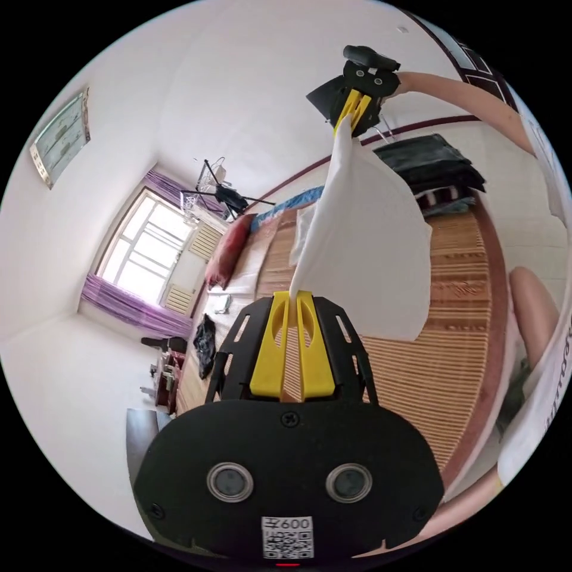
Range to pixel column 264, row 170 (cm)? 334.5
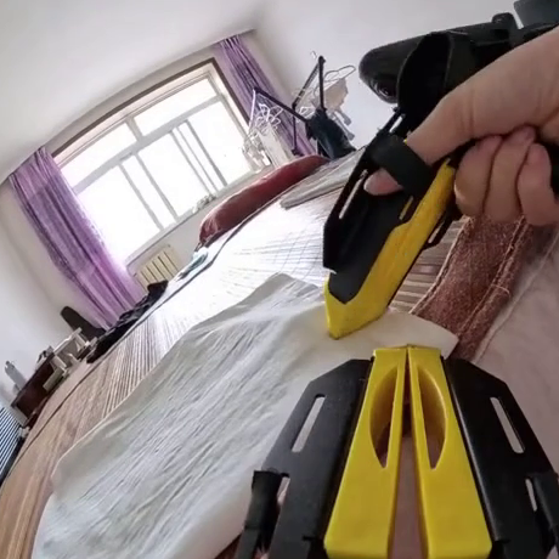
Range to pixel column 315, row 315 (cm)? 32.4
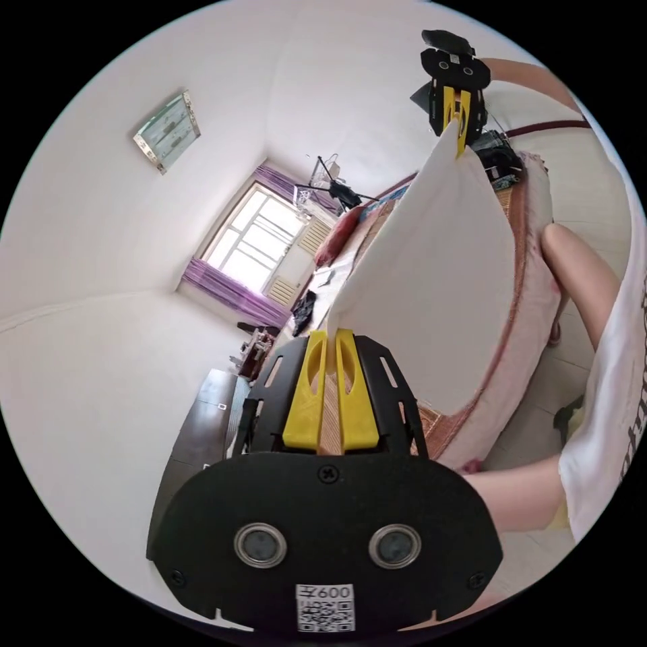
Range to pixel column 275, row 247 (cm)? 531.5
